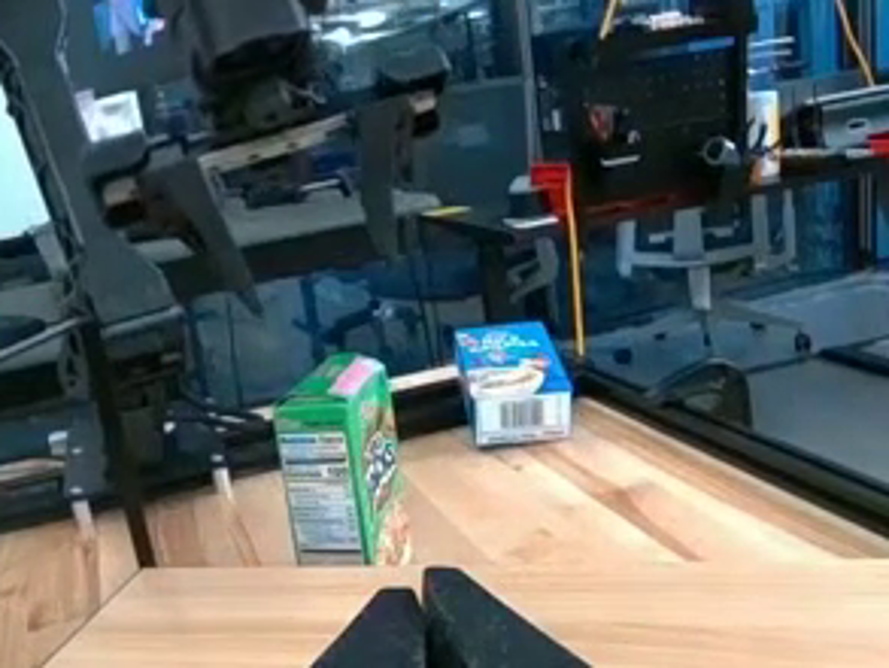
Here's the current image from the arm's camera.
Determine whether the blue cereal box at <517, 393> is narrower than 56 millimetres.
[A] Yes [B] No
B
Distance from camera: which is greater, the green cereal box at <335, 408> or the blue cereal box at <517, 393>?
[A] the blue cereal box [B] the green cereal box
A
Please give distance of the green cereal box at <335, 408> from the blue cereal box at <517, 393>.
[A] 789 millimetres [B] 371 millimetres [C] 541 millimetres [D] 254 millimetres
D
